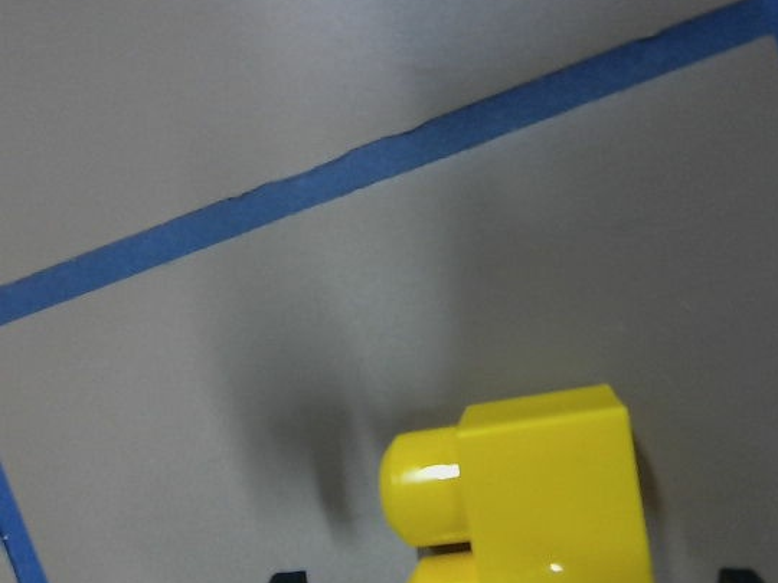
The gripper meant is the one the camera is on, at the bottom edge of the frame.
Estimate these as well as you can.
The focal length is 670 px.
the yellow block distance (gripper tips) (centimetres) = 3.4
